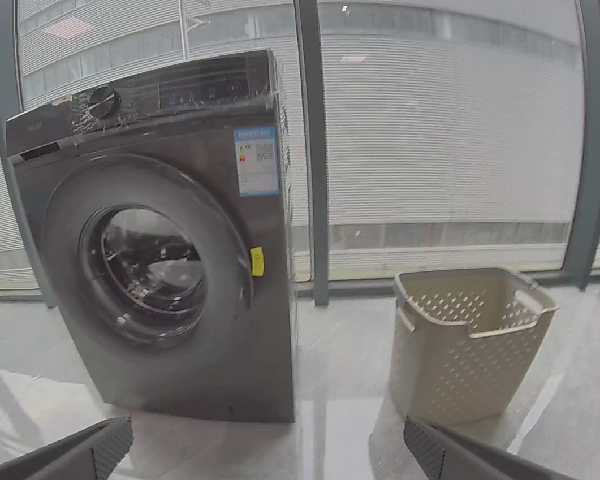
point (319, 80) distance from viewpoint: 100.1 cm
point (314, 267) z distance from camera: 123.9 cm
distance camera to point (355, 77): 109.0 cm
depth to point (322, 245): 120.9 cm
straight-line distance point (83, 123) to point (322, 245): 94.3 cm
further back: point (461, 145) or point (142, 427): point (461, 145)
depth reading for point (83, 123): 43.3 cm
